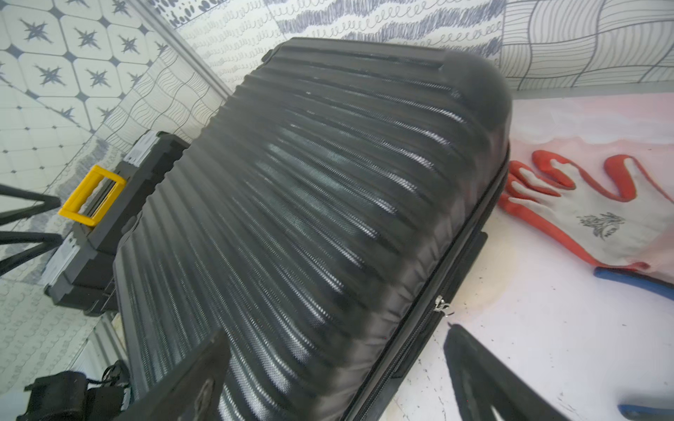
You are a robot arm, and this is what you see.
Q: Robot, how far forward along the gripper's pointing direction is the suitcase at (x=305, y=237) from your fingertips?
(a) 1.4 in (b) 0.9 in (c) 3.3 in (d) 2.1 in
A: c
Q: Is the suitcase at (x=305, y=237) within 2 in of the gripper's line of approach?
(a) No (b) Yes
A: b
